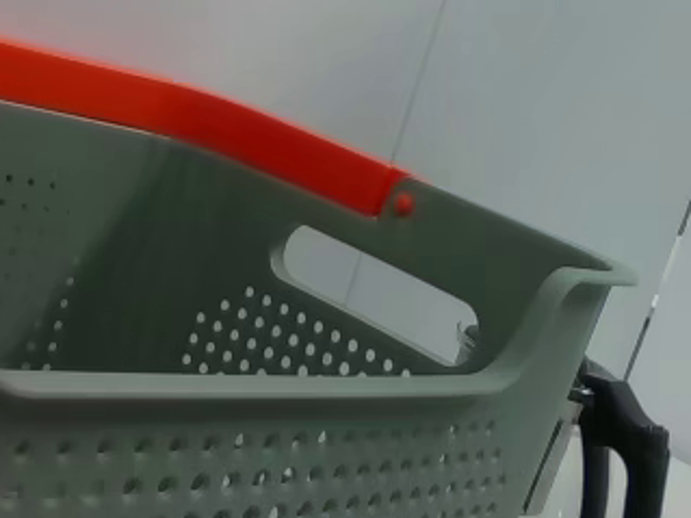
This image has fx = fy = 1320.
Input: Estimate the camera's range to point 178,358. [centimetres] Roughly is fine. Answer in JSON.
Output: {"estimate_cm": 59}
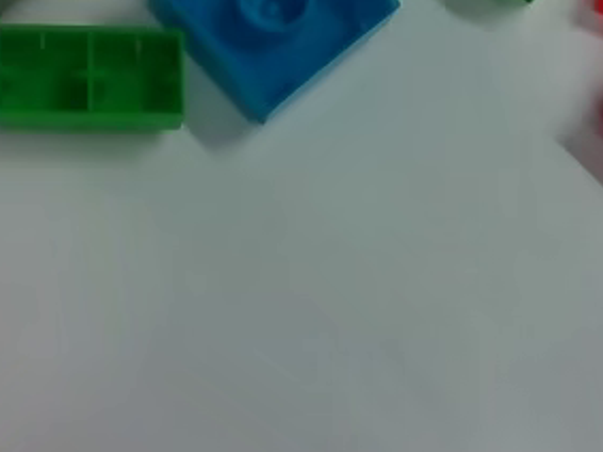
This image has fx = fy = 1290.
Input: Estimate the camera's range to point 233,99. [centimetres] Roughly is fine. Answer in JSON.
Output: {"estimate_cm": 23}
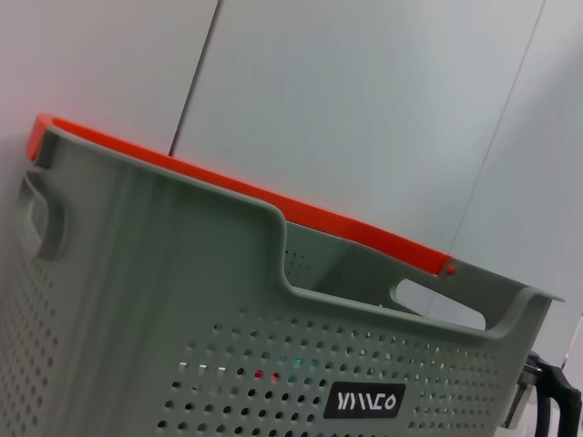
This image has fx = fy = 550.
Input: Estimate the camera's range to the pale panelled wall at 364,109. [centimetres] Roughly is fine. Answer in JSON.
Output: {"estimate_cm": 60}
